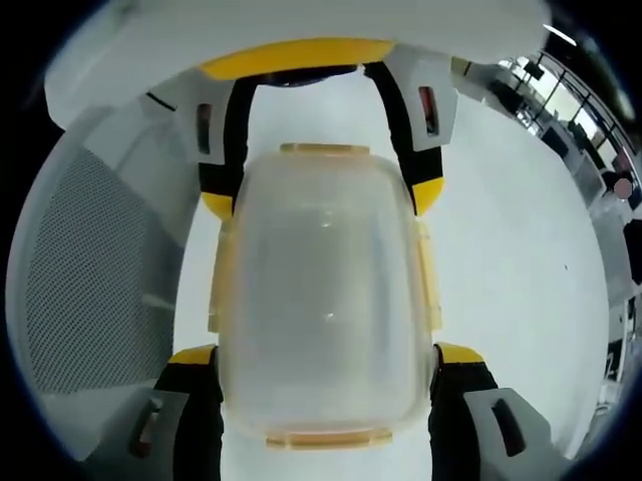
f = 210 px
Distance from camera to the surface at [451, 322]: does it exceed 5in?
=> Yes
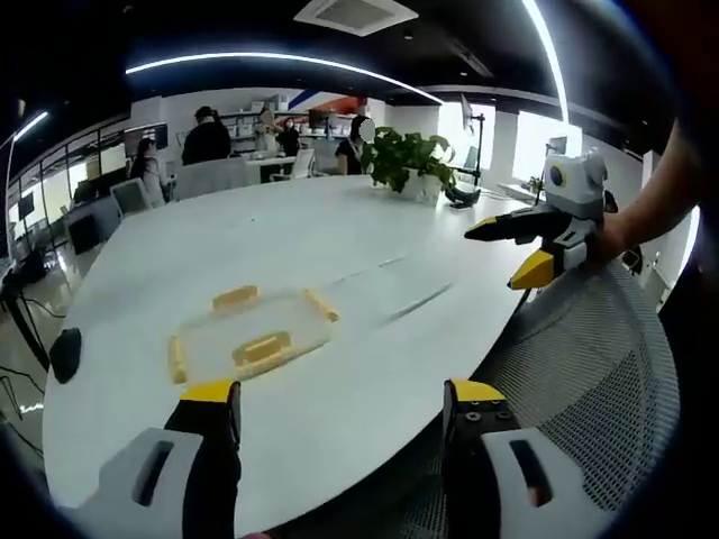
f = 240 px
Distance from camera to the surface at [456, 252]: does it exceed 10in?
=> Yes
